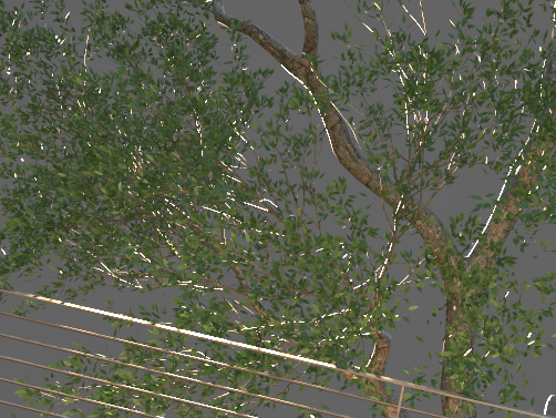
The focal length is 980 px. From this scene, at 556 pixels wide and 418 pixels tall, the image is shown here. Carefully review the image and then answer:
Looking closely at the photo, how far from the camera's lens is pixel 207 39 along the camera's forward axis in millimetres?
9880

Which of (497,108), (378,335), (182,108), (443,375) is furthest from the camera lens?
(443,375)

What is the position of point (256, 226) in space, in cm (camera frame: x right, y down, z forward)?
(-16, 14, 790)

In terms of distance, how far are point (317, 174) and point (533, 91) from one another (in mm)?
1897

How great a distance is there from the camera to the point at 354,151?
11.4m

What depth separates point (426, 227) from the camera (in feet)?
37.9

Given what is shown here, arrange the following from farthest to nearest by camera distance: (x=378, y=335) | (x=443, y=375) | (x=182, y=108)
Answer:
(x=443, y=375), (x=378, y=335), (x=182, y=108)

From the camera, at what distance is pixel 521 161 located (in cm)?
573

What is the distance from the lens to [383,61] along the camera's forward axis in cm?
664

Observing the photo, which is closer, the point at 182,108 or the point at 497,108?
the point at 497,108

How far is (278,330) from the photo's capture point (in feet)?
21.5

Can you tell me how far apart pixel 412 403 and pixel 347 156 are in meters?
5.30

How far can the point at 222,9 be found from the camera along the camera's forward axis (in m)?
11.8

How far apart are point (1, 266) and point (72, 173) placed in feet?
9.06

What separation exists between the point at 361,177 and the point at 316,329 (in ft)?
17.6

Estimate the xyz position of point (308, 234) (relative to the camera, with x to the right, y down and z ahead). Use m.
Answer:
(0.20, 0.17, 6.47)

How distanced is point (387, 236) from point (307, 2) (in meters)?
3.61

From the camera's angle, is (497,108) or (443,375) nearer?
(497,108)

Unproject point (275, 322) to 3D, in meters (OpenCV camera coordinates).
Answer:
(-0.01, 0.66, 5.82)

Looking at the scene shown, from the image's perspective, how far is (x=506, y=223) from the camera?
1152cm

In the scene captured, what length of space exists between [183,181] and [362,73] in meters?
1.70

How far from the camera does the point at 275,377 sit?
3801 mm
